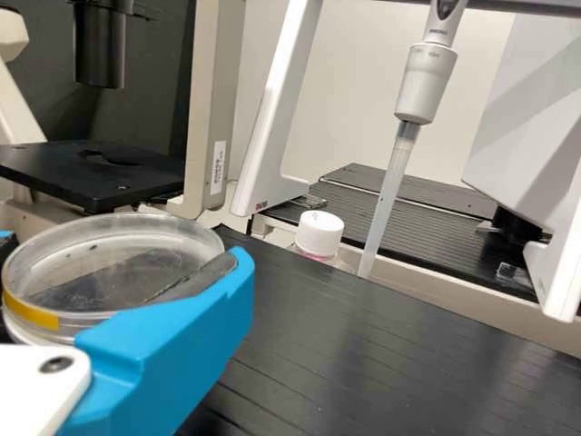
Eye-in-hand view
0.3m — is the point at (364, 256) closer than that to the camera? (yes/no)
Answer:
No
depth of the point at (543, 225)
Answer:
349mm
